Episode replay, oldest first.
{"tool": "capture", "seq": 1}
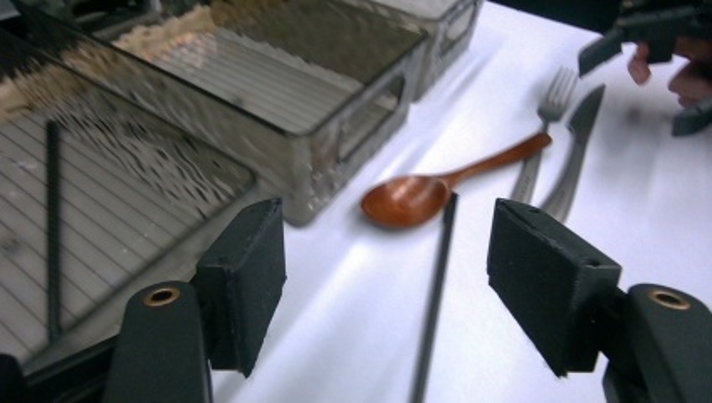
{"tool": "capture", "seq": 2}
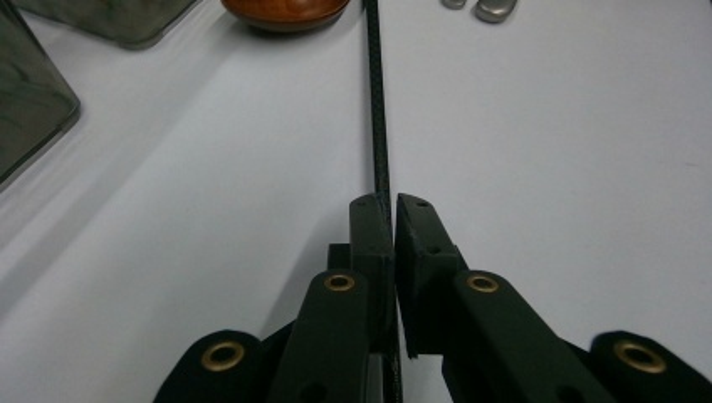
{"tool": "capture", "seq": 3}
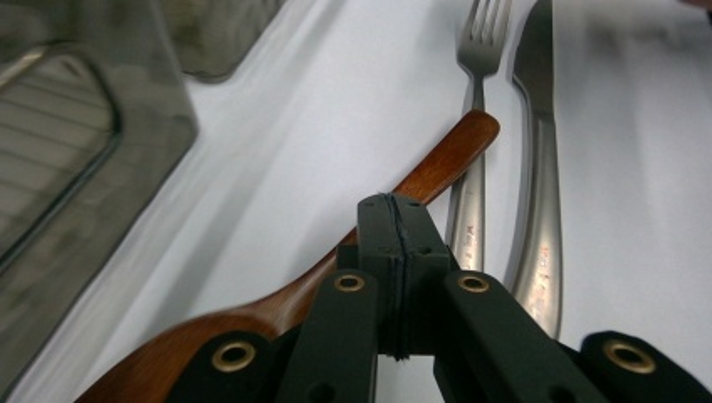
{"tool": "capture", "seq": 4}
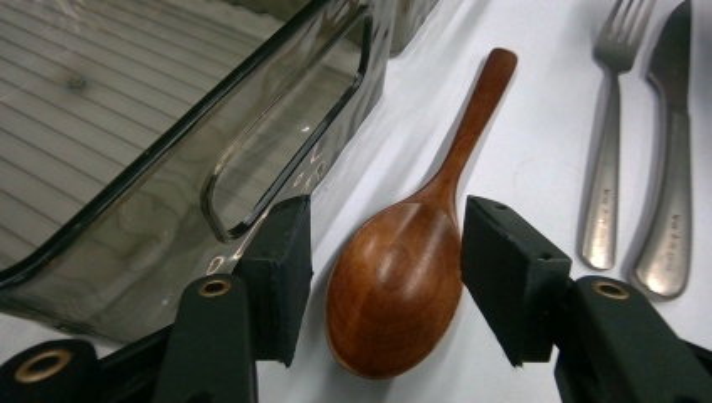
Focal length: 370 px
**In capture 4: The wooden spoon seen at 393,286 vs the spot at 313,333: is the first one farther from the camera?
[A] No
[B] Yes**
A

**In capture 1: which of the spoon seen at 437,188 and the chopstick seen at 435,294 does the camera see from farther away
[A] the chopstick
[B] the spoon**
B

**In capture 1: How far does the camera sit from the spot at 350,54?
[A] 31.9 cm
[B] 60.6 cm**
A

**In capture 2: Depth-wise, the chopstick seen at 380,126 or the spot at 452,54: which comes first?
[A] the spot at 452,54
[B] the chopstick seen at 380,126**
B

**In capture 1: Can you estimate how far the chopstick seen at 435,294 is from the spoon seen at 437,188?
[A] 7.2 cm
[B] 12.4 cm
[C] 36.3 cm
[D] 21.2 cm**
A

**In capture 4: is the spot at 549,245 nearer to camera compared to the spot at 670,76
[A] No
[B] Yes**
B

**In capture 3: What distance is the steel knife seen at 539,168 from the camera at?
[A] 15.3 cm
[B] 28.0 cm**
A

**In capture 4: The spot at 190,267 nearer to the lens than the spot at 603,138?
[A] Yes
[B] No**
A

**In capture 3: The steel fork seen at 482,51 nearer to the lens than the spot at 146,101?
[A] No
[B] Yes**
A

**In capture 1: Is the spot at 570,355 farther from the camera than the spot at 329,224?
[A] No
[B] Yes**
A

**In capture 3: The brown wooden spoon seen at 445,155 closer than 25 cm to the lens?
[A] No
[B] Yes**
B

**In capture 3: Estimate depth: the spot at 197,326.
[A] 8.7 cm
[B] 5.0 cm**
A

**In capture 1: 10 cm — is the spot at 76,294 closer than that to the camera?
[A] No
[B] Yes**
A

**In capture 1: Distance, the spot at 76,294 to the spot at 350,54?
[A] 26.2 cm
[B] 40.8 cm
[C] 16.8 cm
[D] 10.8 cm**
A

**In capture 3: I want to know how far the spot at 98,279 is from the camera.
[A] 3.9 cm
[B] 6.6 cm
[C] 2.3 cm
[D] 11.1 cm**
D

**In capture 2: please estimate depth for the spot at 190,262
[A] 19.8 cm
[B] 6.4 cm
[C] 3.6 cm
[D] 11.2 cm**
D

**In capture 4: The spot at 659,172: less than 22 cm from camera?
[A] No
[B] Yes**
B

